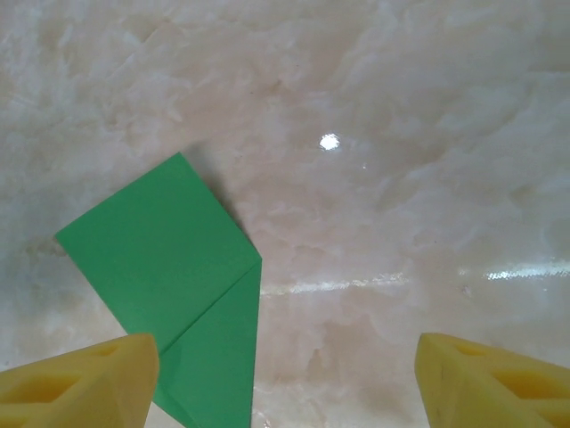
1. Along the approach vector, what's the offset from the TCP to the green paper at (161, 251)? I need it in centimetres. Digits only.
12
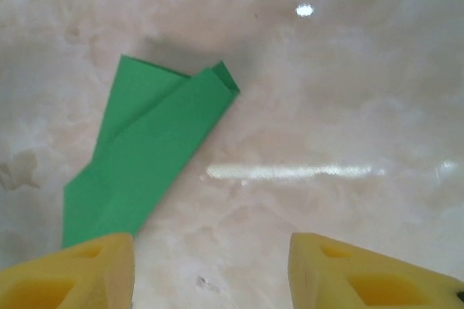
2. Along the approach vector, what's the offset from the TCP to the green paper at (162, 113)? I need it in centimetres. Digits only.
11
